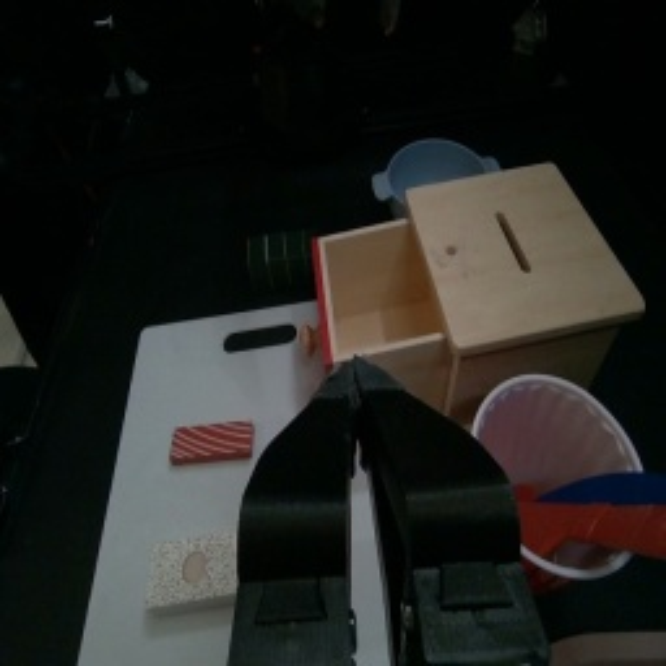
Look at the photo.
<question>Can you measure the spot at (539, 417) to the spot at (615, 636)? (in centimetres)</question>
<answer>around 12.0cm</answer>
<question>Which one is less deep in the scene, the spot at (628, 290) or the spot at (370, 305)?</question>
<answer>the spot at (628, 290)</answer>
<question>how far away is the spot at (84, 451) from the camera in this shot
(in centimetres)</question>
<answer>around 38.9cm</answer>
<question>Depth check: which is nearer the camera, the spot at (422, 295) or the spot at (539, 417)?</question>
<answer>the spot at (539, 417)</answer>
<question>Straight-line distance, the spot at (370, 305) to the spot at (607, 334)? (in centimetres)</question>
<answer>around 20.9cm</answer>
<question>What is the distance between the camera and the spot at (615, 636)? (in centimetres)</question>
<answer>around 27.5cm</answer>
